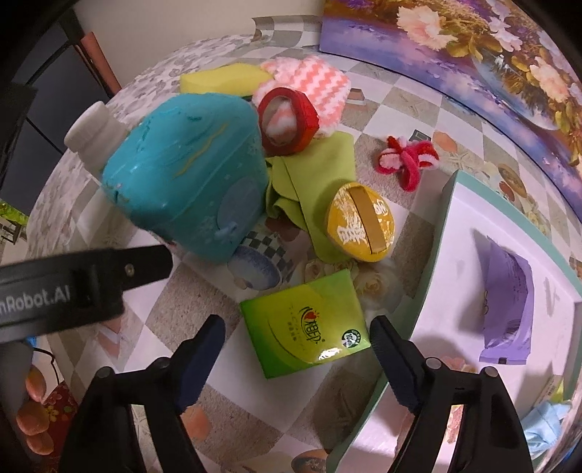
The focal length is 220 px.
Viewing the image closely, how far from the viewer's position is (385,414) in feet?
0.362

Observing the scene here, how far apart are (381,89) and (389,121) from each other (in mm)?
72

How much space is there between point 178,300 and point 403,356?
149 millimetres

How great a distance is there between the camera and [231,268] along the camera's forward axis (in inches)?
6.01

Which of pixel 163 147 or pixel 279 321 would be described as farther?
pixel 279 321

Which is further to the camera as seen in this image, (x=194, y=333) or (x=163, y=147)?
(x=194, y=333)

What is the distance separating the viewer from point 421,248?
0.144 m

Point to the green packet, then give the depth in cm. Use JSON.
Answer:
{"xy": [309, 324], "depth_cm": 11.2}

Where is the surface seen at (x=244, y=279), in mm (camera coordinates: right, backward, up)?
(-35, -150, -17)

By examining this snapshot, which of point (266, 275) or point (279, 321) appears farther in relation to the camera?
point (266, 275)

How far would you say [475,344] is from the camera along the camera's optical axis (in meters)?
0.115

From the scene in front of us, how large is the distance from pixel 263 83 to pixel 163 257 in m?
0.171

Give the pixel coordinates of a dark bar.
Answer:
(80, 284)

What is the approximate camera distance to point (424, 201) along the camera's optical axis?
155 millimetres

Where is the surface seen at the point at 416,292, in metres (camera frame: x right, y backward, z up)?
(0.082, -0.132, -0.025)

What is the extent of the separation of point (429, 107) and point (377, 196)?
18.6 centimetres

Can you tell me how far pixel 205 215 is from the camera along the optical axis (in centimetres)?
9.8

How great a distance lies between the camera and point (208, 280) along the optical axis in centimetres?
15.1

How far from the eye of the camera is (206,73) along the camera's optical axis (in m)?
0.165
